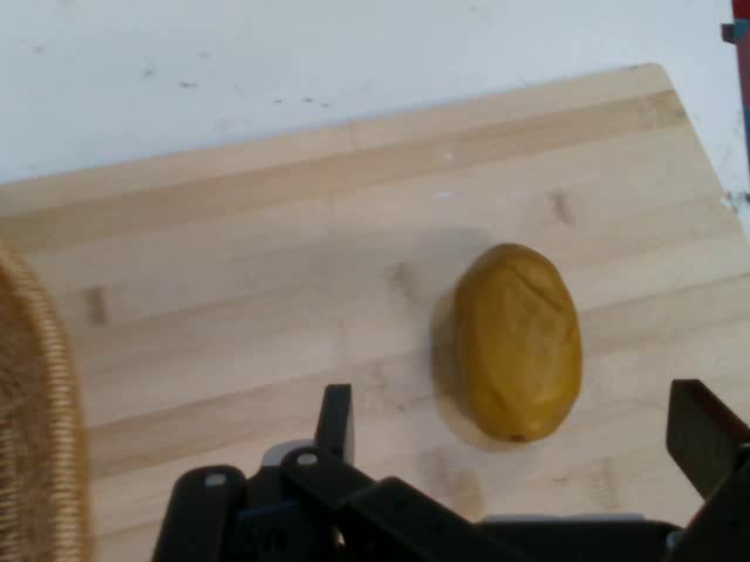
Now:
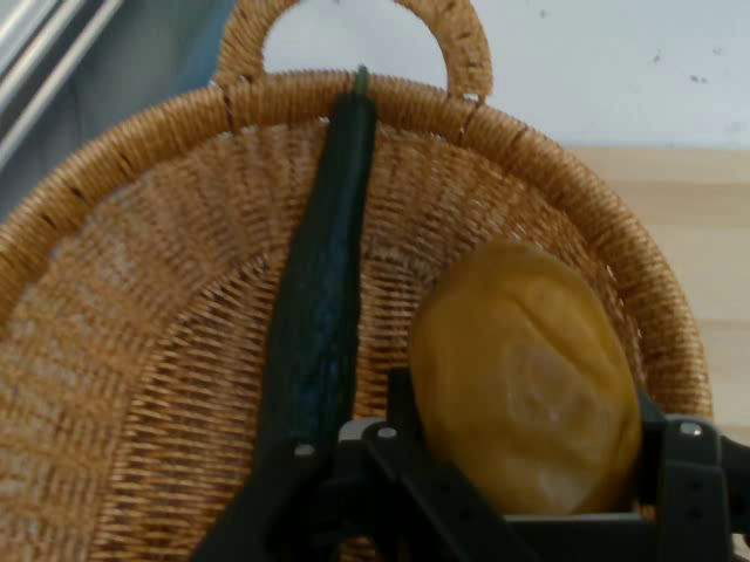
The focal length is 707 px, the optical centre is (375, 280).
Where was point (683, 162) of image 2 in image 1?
[165, 173]
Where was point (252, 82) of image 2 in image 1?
out of view
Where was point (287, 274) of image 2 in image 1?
out of view
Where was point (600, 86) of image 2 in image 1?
[92, 114]
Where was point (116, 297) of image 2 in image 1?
out of view
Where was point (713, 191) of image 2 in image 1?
[193, 195]
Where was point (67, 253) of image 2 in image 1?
out of view
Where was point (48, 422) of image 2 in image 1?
out of view
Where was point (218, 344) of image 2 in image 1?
out of view
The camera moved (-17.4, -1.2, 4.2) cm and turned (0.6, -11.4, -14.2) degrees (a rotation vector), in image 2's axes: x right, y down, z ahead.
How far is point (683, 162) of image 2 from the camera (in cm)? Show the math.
Same point in image 1: (165, 173)
Lens distortion: small
With the camera's turn undone = (165, 173) rotated by (-0.6, 11.4, 14.2) degrees = (340, 154)
Shift in x = 340 - 683 = -343 px
Pixels from centre = 340 - 375 = -35 px
Depth = (focal length * move right - pixels from centre * move ahead) / shift = (707 * (-17.4) - (-35) * 4.2) / (-343) = (-12301.8 - (-147)) / (-343) = -12154.8 / (-343) = 35.4 cm
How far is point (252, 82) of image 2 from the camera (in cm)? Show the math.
Same point in image 1: out of view, so can't triangulate
Depth by eye: about 27.8 cm
